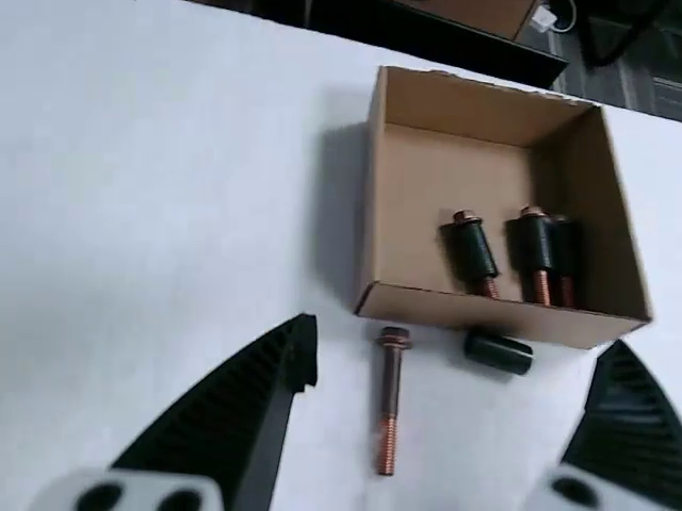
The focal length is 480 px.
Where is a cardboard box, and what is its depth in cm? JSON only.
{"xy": [426, 171], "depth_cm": 33.1}
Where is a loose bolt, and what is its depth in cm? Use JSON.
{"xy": [391, 399], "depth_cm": 24.7}
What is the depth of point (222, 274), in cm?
27.7
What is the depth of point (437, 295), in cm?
24.0
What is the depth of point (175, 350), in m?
0.25
